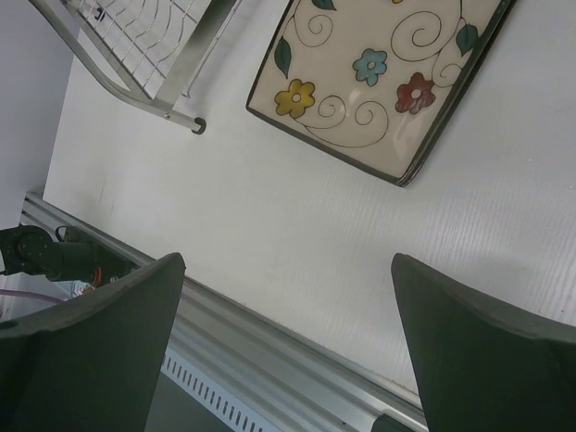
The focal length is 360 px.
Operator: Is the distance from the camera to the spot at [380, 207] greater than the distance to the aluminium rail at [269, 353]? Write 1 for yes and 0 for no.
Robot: 0
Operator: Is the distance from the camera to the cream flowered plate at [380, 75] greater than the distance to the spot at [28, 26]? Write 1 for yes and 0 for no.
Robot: 0
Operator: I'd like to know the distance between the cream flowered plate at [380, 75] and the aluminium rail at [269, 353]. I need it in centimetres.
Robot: The aluminium rail at [269, 353] lies at a distance from the cream flowered plate at [380, 75] of about 31.9 cm.
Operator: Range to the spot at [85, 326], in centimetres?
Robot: From the lens, the spot at [85, 326] is about 8.0 cm away.
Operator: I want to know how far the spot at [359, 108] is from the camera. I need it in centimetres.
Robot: Looking through the camera, the spot at [359, 108] is about 35.3 cm away.
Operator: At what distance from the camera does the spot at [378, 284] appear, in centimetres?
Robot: Looking through the camera, the spot at [378, 284] is about 35.1 cm away.
